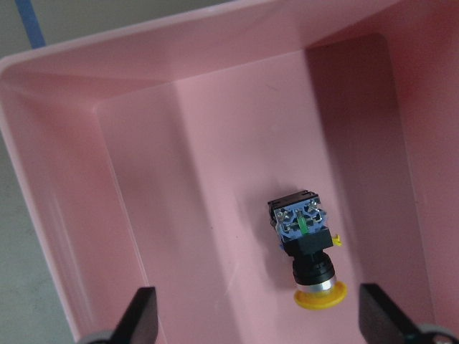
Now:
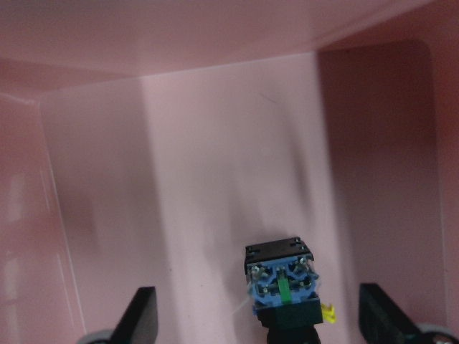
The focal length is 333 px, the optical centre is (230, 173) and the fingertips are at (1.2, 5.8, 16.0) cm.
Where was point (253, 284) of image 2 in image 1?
[279, 224]
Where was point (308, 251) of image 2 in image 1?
[317, 195]
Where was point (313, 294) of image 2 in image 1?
[324, 226]
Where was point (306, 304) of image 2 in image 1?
[320, 233]
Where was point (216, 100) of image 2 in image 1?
[234, 93]
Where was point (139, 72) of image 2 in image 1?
[173, 78]
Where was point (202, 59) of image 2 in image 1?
[222, 64]
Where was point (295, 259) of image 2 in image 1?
[308, 201]
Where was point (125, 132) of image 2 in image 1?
[166, 125]
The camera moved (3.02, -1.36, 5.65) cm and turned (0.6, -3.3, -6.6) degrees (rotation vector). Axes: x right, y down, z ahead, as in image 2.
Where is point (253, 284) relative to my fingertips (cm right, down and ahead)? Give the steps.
In image 1: (279, 224)
Lens distortion: small
Without the rotation = (279, 224) rotated by (-0.6, 3.3, 6.6) degrees = (292, 235)
Shift in y = 235 − 284 = -49 px
Pixels from centre = 235 − 173 = 62 px
Depth = (focal length × move down − pixels from centre × move ahead) ÷ shift = (333 × (-1.36) − 62 × 5.65) ÷ (-49) = (-452.88 − 350.3) ÷ (-49) = -803.18 ÷ (-49) = 16.4 cm
Right of the camera = (x − centre x) × depth ÷ focal length = (253 − 230) × 16.4 ÷ 333 = 1.1 cm
Down from the camera = (y − centre y) × depth ÷ focal length = (284 − 173) × 16.4 ÷ 333 = 5.5 cm
From the fingertips = (right, down, depth) − fingertips = (1.1, 5.5, 16.4) − (1.2, 5.8, 16.0) = (-0.1, -0.3, 0.4) cm
Between the fingers? yes
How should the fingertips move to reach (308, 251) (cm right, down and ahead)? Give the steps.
In image 1: (317, 195)
Lens distortion: small
Without the rotation = (317, 195) rotated by (-0.6, 3.3, 6.6) degrees = (334, 210)
Shift in y = 210 − 251 = -41 px
Pixels from centre = 210 − 173 = 37 px
Depth = (focal length × move down − pixels from centre × move ahead) ÷ shift = (333 × (-1.36) − 37 × 5.65) ÷ (-41) = (-452.88 − 209.05) ÷ (-41) = -661.93 ÷ (-41) = 16.1 cm
Right of the camera = (x − centre x) × depth ÷ focal length = (308 − 230) × 16.1 ÷ 333 = 3.8 cm
Down from the camera = (y − centre y) × depth ÷ focal length = (251 − 173) × 16.1 ÷ 333 = 3.8 cm
From the fingertips = (right, down, depth) − fingertips = (3.8, 3.8, 16.1) − (1.2, 5.8, 16.0) = (2.6, -2.0, 0.1) cm
Between the fingers? no
